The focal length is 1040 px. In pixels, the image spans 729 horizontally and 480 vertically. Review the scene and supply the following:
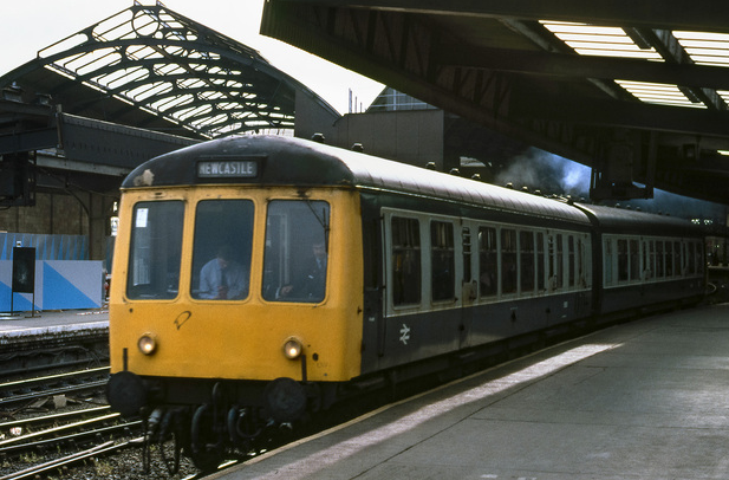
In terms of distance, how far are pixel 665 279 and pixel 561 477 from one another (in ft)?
70.3

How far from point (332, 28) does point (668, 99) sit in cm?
1148

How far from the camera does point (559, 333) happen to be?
19.4m

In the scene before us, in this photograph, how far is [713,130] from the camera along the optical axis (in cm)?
2223

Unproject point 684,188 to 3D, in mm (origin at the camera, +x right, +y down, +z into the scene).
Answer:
(11714, -1880, 38196)

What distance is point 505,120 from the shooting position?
21.3 meters

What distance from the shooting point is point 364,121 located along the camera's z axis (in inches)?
1116

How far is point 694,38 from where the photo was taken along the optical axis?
50.3 feet

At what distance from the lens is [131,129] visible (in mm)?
27261

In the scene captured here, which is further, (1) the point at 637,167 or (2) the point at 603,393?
(1) the point at 637,167

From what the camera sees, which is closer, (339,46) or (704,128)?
(339,46)

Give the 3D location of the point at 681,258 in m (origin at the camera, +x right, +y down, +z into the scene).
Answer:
(8.95, 0.52, 29.50)

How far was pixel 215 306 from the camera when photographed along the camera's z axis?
9.34 meters

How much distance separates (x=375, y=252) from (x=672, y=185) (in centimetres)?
2848

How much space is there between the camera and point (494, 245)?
13.8 m

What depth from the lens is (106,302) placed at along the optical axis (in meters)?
30.1

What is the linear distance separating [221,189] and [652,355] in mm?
8257

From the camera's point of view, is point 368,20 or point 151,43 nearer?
point 368,20

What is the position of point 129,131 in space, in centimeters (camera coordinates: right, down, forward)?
(-617, -284, 2706)

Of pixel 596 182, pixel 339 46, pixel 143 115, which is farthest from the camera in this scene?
pixel 143 115

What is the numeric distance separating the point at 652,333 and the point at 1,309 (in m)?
14.9

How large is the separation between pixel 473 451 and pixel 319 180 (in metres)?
2.81

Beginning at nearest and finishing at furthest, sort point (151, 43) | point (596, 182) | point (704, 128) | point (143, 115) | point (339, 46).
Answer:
point (339, 46) < point (704, 128) < point (596, 182) < point (151, 43) < point (143, 115)
